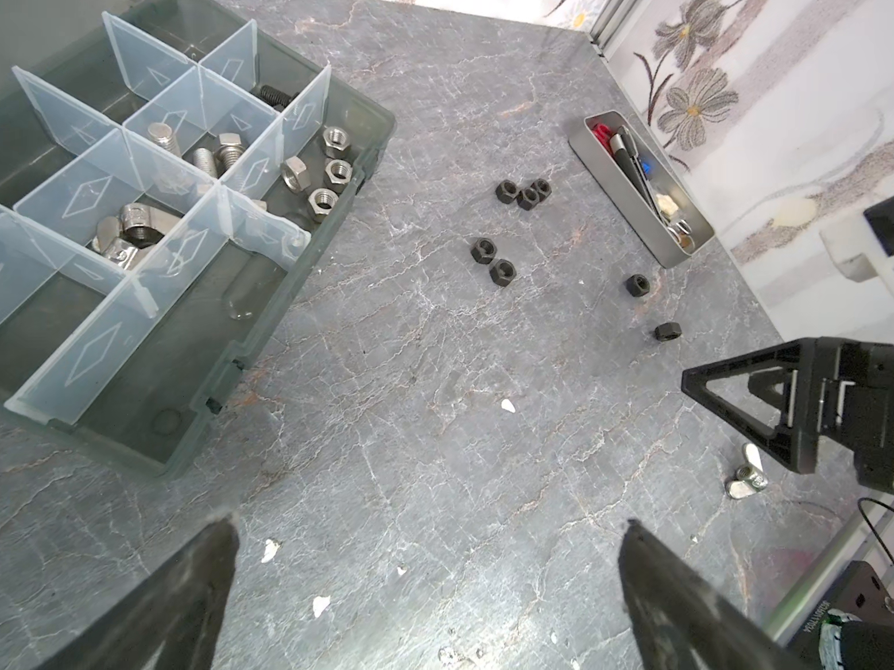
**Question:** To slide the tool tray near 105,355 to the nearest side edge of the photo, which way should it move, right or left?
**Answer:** Left

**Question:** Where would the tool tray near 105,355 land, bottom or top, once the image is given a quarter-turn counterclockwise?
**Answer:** Bottom

